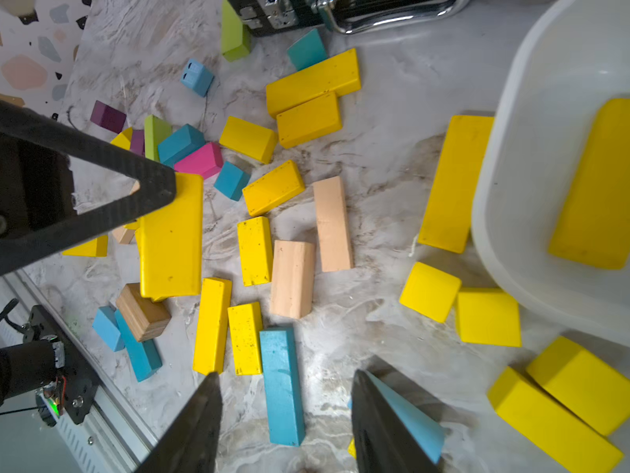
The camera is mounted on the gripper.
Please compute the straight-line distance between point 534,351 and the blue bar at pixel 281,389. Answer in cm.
18.5 cm.

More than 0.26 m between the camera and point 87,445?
Yes.

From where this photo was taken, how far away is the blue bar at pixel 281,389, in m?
0.230 m.

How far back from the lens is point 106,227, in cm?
10.3 cm.

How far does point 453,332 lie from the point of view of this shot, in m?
0.205 m.

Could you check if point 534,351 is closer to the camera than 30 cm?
Yes.

